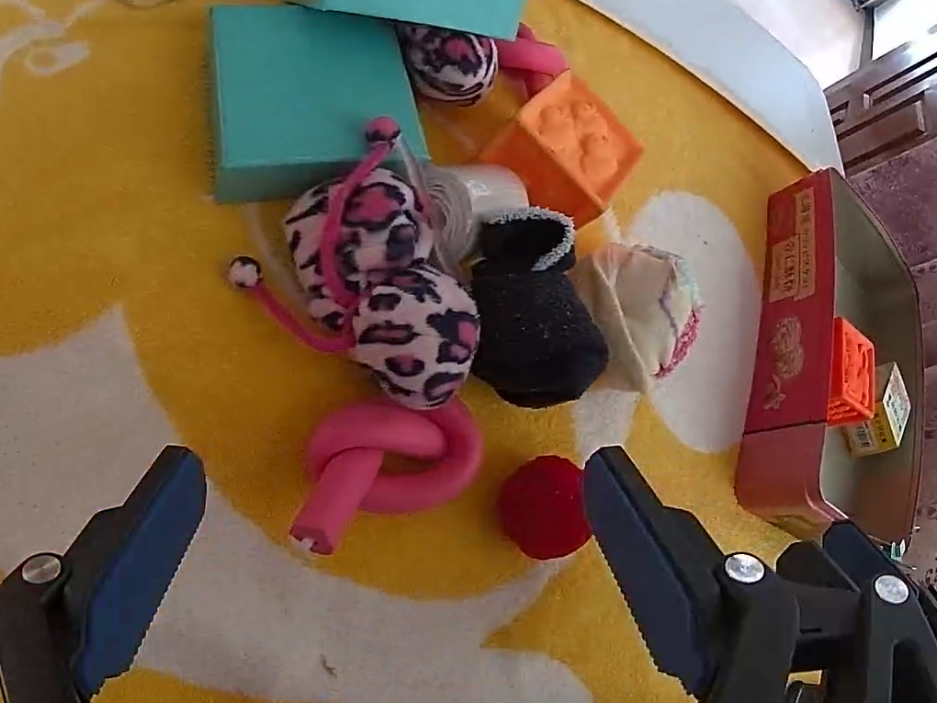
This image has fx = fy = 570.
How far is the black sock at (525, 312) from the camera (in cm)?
21.2
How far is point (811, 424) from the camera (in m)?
0.237
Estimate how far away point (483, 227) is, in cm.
20.7
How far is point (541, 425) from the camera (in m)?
0.237
